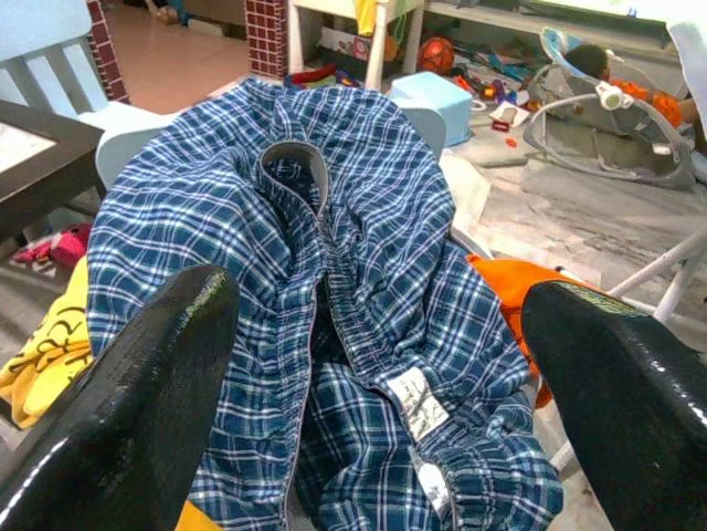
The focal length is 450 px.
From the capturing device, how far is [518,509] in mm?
180

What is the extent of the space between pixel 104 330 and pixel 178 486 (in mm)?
215

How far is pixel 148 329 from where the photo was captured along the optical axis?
69 mm

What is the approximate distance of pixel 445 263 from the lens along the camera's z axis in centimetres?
32.5

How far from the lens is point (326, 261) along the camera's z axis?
28.4 cm

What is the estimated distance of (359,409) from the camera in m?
0.249

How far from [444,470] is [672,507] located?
13.6 cm

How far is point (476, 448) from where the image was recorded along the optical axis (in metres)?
0.207

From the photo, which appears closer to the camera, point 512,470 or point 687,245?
point 512,470

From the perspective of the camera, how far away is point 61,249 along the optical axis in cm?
109.2

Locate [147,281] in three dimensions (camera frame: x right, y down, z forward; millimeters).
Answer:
(-122, 10, 264)

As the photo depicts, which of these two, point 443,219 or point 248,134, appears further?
point 248,134

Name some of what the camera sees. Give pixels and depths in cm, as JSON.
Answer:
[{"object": "shirt", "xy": [331, 278], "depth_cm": 29.0}]

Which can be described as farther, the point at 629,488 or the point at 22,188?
the point at 22,188

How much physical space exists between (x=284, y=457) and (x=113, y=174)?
1.111 ft

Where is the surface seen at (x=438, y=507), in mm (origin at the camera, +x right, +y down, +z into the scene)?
(42, 127, 236)

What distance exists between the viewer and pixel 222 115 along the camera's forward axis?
433 millimetres

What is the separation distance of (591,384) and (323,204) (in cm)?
23.5
